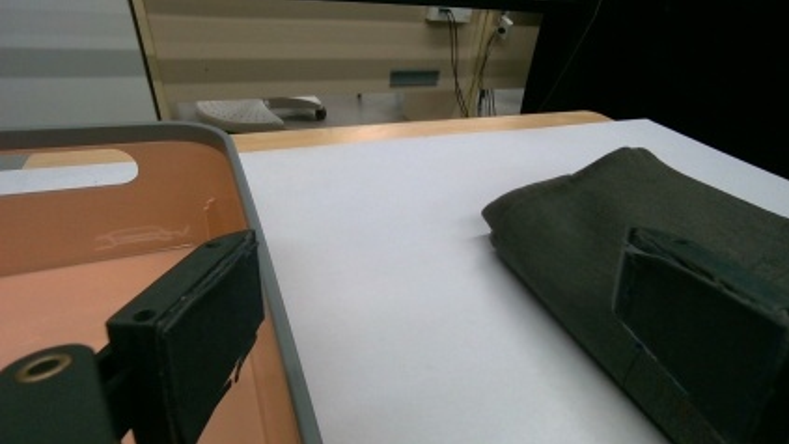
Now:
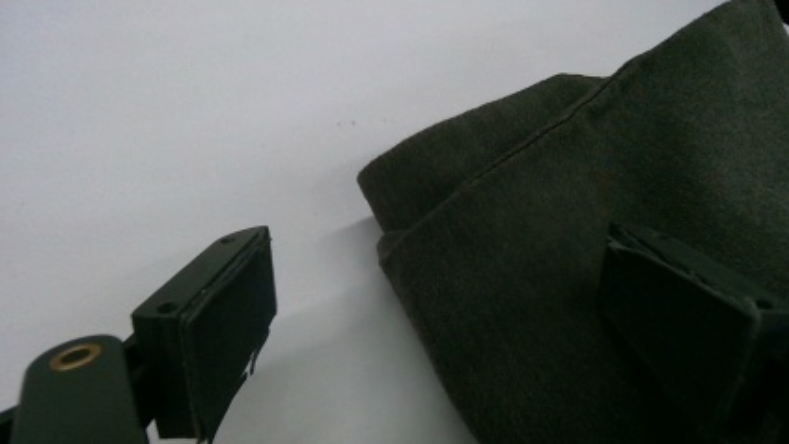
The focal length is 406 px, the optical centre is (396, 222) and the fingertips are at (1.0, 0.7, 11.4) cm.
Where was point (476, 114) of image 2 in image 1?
[530, 186]
